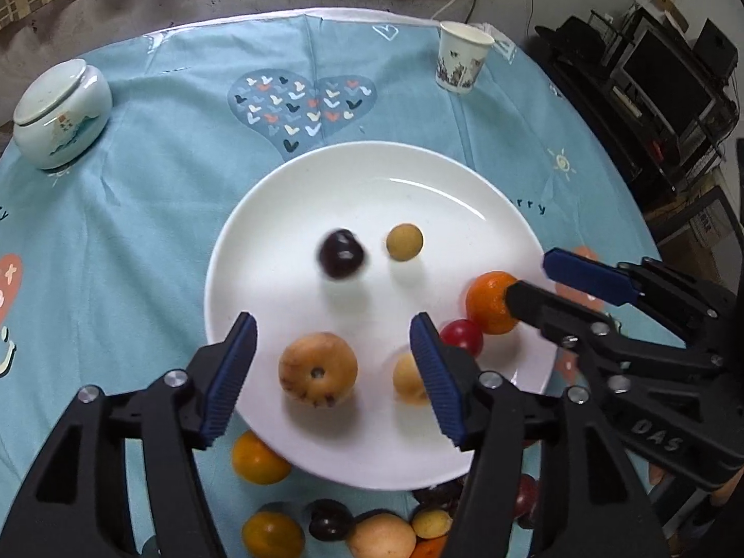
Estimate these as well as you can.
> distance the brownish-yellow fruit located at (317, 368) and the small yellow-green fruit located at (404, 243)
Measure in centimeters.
10.6cm
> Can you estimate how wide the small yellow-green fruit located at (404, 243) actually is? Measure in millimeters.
27mm
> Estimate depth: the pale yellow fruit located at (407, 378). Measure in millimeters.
173mm
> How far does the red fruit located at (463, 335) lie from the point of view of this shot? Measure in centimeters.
18.3cm
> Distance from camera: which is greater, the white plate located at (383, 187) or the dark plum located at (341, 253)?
The white plate
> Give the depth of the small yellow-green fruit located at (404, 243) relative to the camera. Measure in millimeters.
220mm
